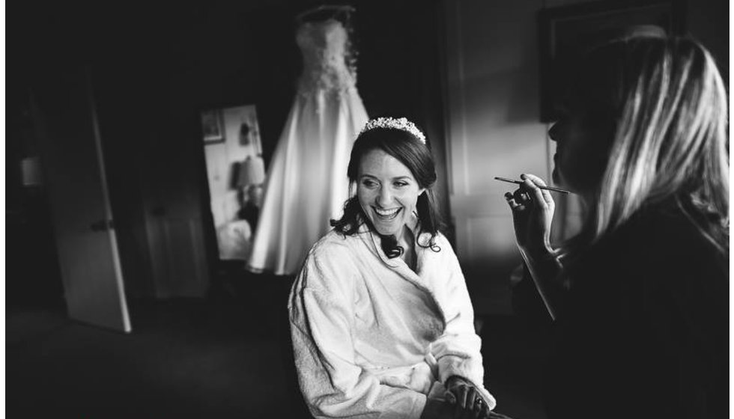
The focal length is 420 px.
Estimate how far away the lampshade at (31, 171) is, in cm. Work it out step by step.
Endpoints: (31, 156), (31, 186)
Physical size ≈ 32.7 cm
Size in the image = 186 - 156 = 30 px
Depth = focal length · physical size / size in the image = 420 · 32.7 / 30 = 457.8 cm
